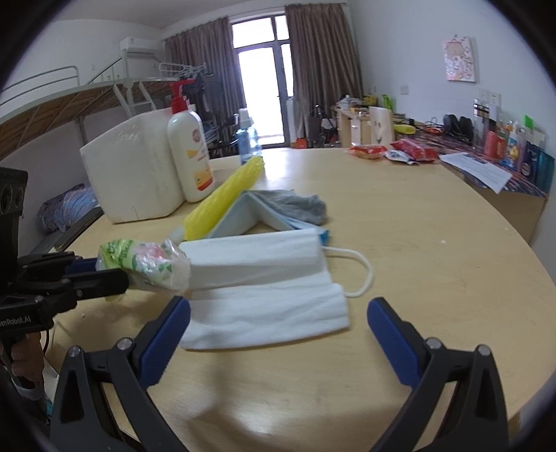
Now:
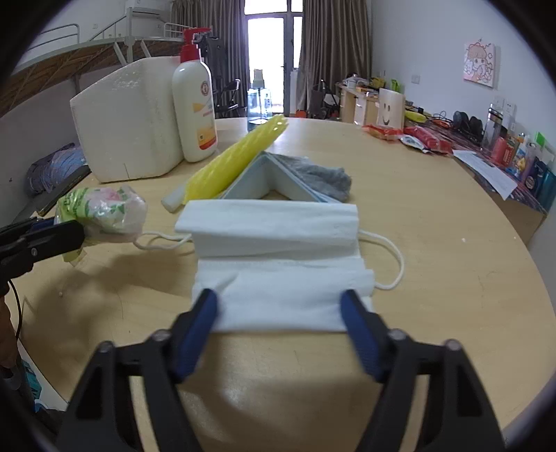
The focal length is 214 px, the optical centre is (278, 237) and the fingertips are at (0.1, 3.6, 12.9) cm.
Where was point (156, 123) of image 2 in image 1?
[157, 171]
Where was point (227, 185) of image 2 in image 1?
[216, 222]
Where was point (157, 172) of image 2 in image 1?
[162, 213]
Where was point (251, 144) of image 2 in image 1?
[234, 185]
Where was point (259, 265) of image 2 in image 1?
[237, 290]
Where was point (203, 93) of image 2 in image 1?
[195, 140]
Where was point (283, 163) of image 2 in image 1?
[262, 199]
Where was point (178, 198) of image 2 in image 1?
[180, 235]
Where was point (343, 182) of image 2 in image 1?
[317, 207]
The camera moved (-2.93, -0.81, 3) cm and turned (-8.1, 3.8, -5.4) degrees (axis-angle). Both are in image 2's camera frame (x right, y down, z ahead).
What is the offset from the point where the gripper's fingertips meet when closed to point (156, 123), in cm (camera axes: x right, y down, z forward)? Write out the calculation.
Same point in image 1: (157, 171)
Lens distortion: too large to triangulate
Estimated depth ≈ 19.7 cm
Right of the camera ≈ -14.6 cm
Down from the camera ≈ -13.5 cm
Offset = (right, down, depth) − fingertips = (-14.6, -13.5, 19.7) − (0.1, 3.6, 12.9) = (-14.7, -17.1, 6.8) cm
Would closing now pinch that exact spot? no
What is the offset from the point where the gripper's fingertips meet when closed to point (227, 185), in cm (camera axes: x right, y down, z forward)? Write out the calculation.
Same point in image 1: (216, 222)
Lens distortion: small
Corrected for the turn = (216, 222) rotated by (8.1, -3.8, 5.4) degrees = (202, 184)
Shift in x = 202 − 227 = -25 px
Pixels from centre = 202 − 278 = -76 px
Depth = (focal length × move right − pixels from centre × move ahead) / shift = (214 × (-2.93) − (-76) × 3) / (-25) = (-627.02 − (-228)) / (-25) = -399.02 / (-25) = 16.0 cm
Right of the camera ≈ -4.0 cm
Down from the camera ≈ -4.0 cm
Offset = (right, down, depth) − fingertips = (-4.0, -4.0, 16.0) − (0.1, 3.6, 12.9) = (-4.1, -7.6, 3.1) cm
Would closing now pinch that exact spot? no
